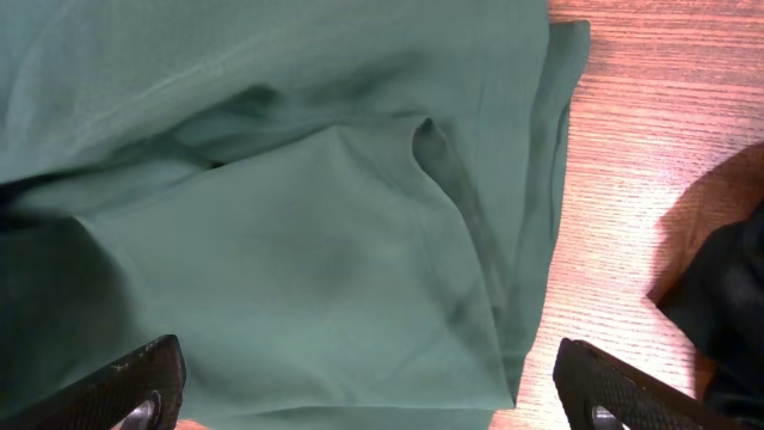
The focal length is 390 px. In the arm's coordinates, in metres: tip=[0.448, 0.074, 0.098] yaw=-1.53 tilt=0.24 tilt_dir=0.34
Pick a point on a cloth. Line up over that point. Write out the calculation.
Cloth: at (712, 305)
Going straight down, the gripper lands at: (393, 247)
Offset right in the picture ≈ 0.143 m
Offset up in the picture ≈ -0.021 m
Picture right, in the arm's axes = (cos(yaw), sin(yaw)) = (cos(-1.53), sin(-1.53)) = (0.041, -0.999)
Picture up, in the arm's axes = (-sin(yaw), cos(yaw)) = (0.999, 0.041)
Move = offset right * picture right + offset up * picture up = 0.143 * (0.041, -0.999) + (-0.021) * (0.999, 0.041) = (-0.015, -0.144) m
New position = tip + move = (0.448, 0.074) + (-0.015, -0.144) = (0.433, -0.070) m
Length of the move = sqrt((-0.015)^2 + (-0.144)^2) = 0.145 m
Lined up before moving (within 0.02 m)? 0.145 >= 0.02, so no
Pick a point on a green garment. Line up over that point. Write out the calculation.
Green garment: at (282, 160)
Going straight down, the gripper lands at: (393, 247)
Offset right in the picture ≈ -0.054 m
Offset up in the picture ≈ 0.041 m
Picture right, in the arm's axes = (cos(yaw), sin(yaw)) = (cos(-1.53), sin(-1.53)) = (0.041, -0.999)
Picture up, in the arm's axes = (-sin(yaw), cos(yaw)) = (0.999, 0.041)
Move = offset right * picture right + offset up * picture up = -0.054 * (0.041, -0.999) + 0.041 * (0.999, 0.041) = (0.039, 0.056) m
New position = tip + move = (0.448, 0.074) + (0.039, 0.056) = (0.487, 0.130) m
Length of the move = sqrt(0.039^2 + 0.056^2) = 0.068 m
Lined up before moving (within 0.02 m)? 0.068 >= 0.02, so no
